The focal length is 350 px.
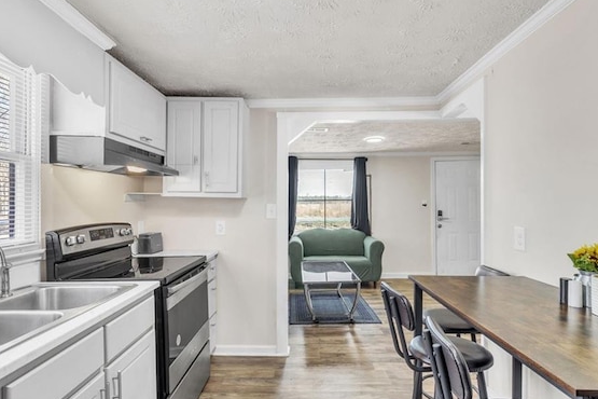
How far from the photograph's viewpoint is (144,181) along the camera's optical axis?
300cm

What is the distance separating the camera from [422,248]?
608cm

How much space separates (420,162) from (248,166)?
4053mm

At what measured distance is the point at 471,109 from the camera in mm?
2530

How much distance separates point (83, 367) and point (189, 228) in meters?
1.91

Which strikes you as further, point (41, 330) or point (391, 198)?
point (391, 198)

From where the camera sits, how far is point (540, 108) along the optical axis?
178 cm

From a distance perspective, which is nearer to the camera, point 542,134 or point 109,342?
point 109,342

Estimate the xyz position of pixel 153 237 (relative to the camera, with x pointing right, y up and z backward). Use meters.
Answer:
(-1.19, -0.31, -2.82)

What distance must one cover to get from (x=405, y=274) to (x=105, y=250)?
507 centimetres

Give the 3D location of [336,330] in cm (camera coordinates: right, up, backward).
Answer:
(39, -137, -360)

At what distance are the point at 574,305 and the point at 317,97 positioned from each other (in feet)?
7.50

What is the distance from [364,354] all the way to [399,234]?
11.2 ft

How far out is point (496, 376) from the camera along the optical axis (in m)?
2.14

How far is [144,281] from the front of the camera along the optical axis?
176 centimetres

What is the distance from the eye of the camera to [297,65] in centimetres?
230

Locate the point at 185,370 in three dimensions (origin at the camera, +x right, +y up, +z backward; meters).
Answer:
(-0.69, -1.04, -2.08)

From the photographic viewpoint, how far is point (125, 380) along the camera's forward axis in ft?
4.74

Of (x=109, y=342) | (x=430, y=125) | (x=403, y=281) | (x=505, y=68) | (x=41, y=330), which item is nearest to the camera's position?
(x=41, y=330)

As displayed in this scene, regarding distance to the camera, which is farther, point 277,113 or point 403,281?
point 403,281

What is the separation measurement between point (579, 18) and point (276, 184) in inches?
85.2

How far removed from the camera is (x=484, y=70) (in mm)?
2323

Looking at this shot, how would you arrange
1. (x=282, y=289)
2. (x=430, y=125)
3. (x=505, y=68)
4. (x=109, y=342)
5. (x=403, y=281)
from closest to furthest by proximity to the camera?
1. (x=109, y=342)
2. (x=505, y=68)
3. (x=282, y=289)
4. (x=430, y=125)
5. (x=403, y=281)
